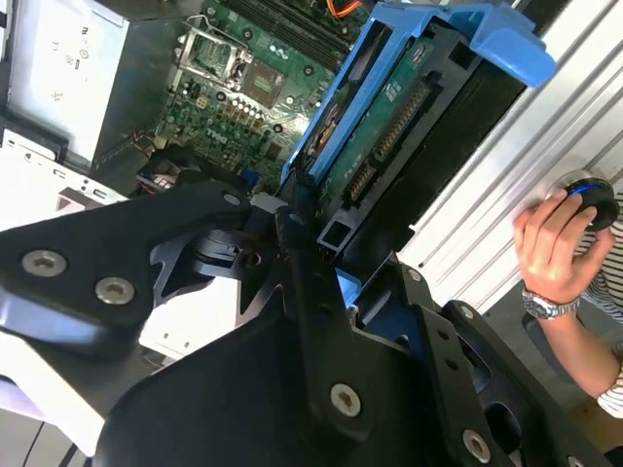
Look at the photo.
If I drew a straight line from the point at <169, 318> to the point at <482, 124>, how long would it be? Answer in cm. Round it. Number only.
66
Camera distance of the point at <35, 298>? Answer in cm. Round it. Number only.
6
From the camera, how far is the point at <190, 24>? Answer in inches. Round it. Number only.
15
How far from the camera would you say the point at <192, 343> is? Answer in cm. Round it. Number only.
69
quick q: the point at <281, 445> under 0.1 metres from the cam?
Yes.
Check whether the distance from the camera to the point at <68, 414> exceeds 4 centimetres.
Yes.
